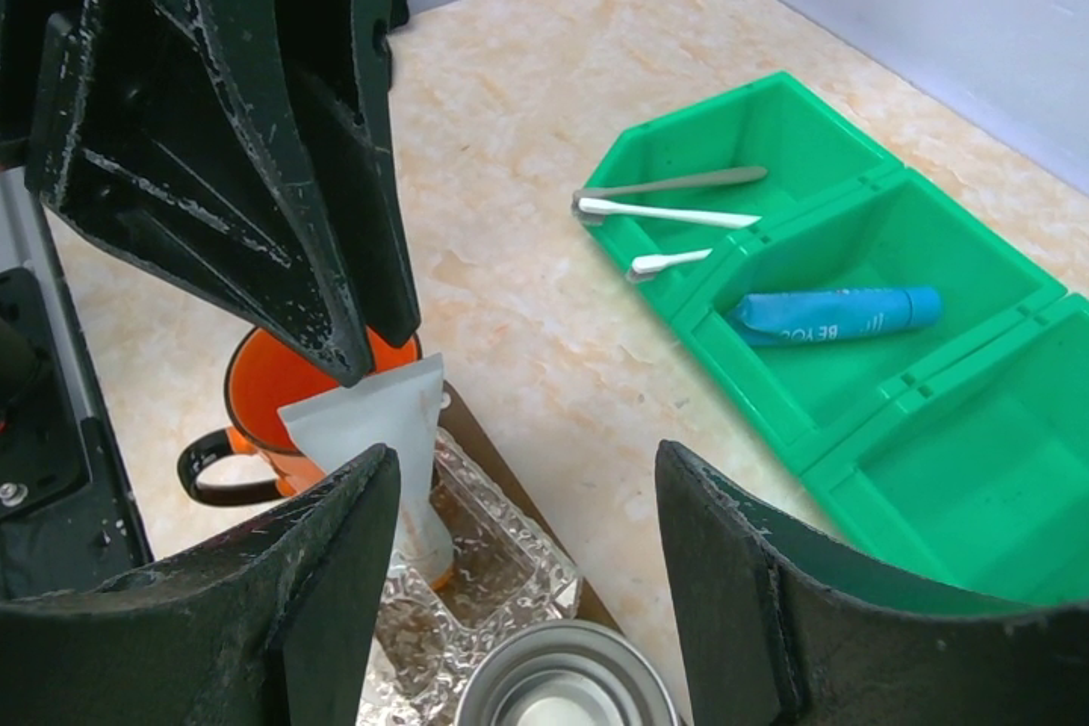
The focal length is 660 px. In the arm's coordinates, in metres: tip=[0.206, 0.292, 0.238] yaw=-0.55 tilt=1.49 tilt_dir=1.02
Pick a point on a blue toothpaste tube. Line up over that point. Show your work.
Blue toothpaste tube: pixel (778, 318)
Going straight down, the gripper lands at: (529, 607)
Error right in the image: about 0.153 m
Error up in the image: about 0.194 m
Image right, in the arm's axes = (cos(yaw), sin(yaw)) = (cos(-0.55), sin(-0.55)) = (0.853, -0.523)
Image up, in the arm's axes = (-sin(yaw), cos(yaw)) = (0.523, 0.853)
Move = error right * image right + error up * image up = 0.153 * (0.853, -0.523) + 0.194 * (0.523, 0.853) = (0.232, 0.085) m
Target = tip + move = (0.206, 0.292) + (0.232, 0.085) = (0.438, 0.377) m
Length of the move = sqrt(0.232^2 + 0.085^2) = 0.247 m
Already lined up (within 0.02 m)? 0.247 >= 0.02, so no
